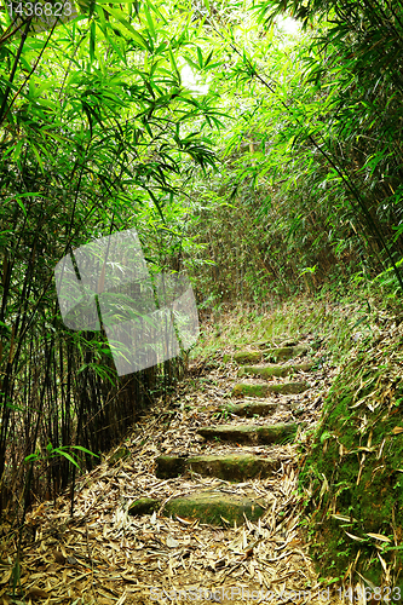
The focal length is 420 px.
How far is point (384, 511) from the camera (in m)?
1.921
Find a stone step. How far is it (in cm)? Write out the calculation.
Pixel: (205, 508)
Edges: (130, 507), (264, 508)
Apparent size = sqrt((264 - 130)**2 + (508 - 507)**2) = 134 px
Physical size ~ 83.6 cm
Depth = focal length * physical size / apparent size = 420 * 83.6 / 134 = 262.0 cm
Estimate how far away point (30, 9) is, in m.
1.648
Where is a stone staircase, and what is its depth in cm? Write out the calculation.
Pixel: (240, 436)
Edges: (182, 518), (303, 344)
Apparent size = sqrt((303 - 182)**2 + (518 - 344)**2) = 212 px
Physical size ~ 166.2 cm
Depth = focal length * physical size / apparent size = 420 * 166.2 / 212 = 329.3 cm
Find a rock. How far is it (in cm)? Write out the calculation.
Pixel: (218, 466)
Edges: (157, 466), (278, 466)
Apparent size = 278 - 157 = 121 px
Physical size ~ 84.8 cm
Depth = focal length * physical size / apparent size = 420 * 84.8 / 121 = 294.3 cm
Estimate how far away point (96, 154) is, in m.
2.204
